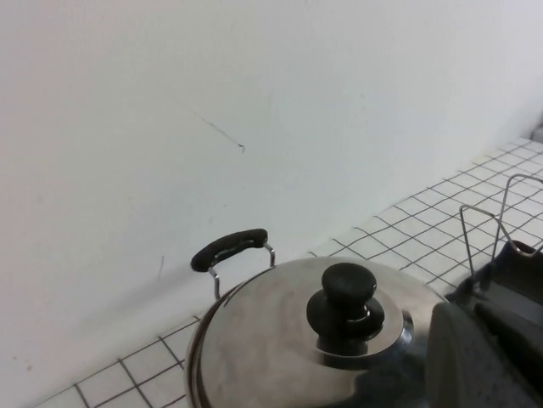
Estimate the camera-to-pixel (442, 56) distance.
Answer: It's about 0.759 m away.
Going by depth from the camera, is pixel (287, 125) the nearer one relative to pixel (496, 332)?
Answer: no
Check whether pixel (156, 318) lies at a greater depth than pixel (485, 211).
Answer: no
